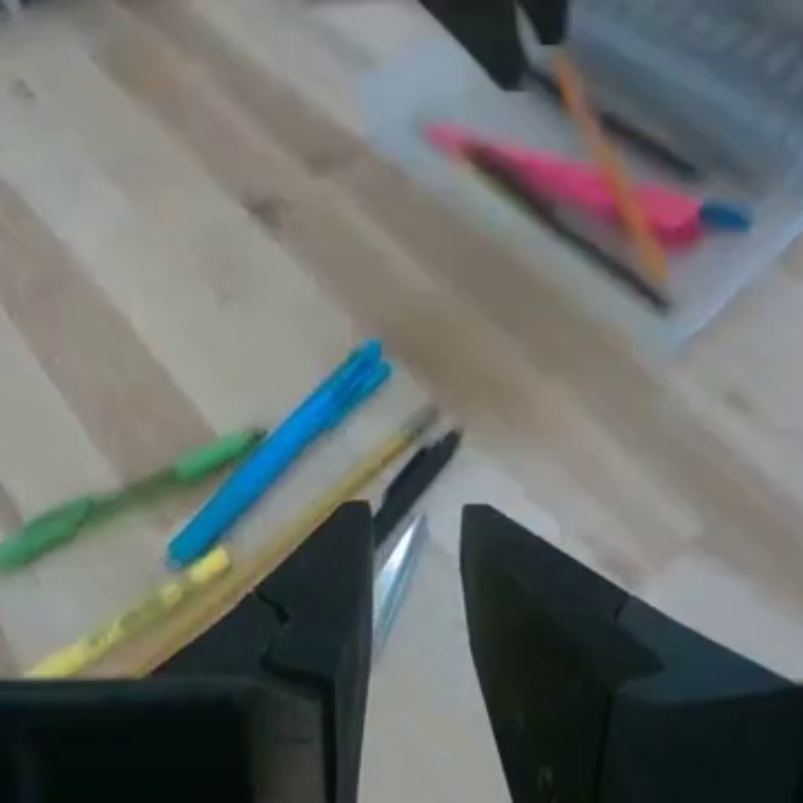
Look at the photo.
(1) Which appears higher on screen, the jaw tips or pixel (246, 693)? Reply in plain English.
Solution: In the camera image, the jaw tips appear higher than pixel (246, 693).
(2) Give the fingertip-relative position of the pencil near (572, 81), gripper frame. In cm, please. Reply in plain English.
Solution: Roughly 11.3 centimetres right, 8.3 centimetres up and 33.5 centimetres forward.
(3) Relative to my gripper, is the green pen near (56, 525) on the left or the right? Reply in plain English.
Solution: Left, I think.
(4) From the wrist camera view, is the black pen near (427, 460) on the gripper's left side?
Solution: no
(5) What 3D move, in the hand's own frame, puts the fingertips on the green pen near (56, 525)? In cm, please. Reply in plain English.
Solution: Measured from the fingertips in the tool frame, the green pen near (56, 525) lies 13.7 centimetres left, 10.4 centimetres down and 18.1 centimetres forward.
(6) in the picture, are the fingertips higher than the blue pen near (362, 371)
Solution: No.
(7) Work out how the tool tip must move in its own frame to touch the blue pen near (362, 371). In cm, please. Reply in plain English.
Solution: The TCP reaches the blue pen near (362, 371) after a tool-frame translation of 0.3 centimetres left, 4.7 centimetres down and 22.4 centimetres forward.
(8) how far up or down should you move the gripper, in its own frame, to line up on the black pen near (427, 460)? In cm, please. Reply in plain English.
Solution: In the end effector's frame, the vertical correction needed to align with the black pen near (427, 460) is 7.9 centimetres down.
